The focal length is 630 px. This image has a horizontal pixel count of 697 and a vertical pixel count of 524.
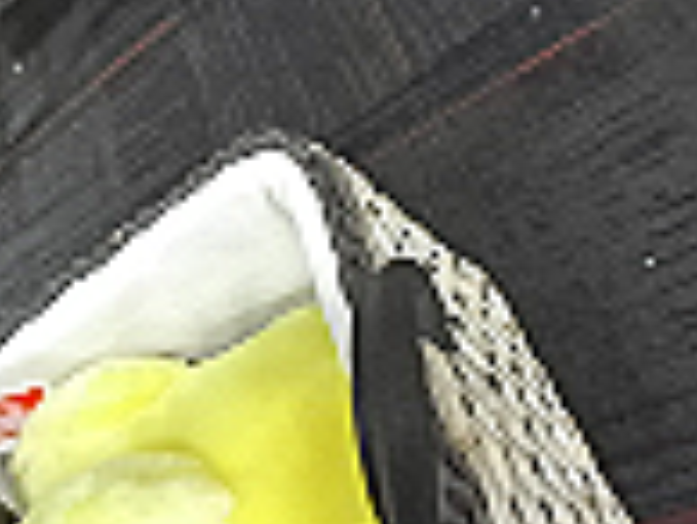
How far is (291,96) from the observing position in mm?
596

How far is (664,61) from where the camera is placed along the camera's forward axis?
446 mm

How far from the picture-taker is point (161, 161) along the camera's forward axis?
0.663 m

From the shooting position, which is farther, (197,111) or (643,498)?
(197,111)

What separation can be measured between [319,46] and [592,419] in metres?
0.397

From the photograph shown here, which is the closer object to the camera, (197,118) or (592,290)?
(592,290)

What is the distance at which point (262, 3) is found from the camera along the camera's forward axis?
0.639m

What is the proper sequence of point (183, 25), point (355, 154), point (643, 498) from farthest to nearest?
point (183, 25) > point (355, 154) > point (643, 498)

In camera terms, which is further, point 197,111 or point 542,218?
point 197,111

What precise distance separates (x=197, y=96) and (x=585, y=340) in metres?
0.452

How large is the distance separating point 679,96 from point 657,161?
4.6cm

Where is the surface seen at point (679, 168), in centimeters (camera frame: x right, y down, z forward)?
(21.6, -6.1, 42.9)

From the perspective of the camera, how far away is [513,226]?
0.473 m

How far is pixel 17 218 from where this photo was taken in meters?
0.769

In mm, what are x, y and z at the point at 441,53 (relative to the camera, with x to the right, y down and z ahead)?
(77, -174, 529)

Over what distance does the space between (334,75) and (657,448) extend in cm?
39.3

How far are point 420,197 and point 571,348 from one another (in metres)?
0.163

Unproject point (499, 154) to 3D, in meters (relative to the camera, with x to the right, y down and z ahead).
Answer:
(0.114, -0.082, 0.489)

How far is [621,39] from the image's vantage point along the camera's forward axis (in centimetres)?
46.3

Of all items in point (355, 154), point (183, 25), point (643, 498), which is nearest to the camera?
point (643, 498)

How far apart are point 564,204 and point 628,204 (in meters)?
0.041

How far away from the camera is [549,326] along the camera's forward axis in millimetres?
447

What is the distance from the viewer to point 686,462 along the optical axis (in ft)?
1.295
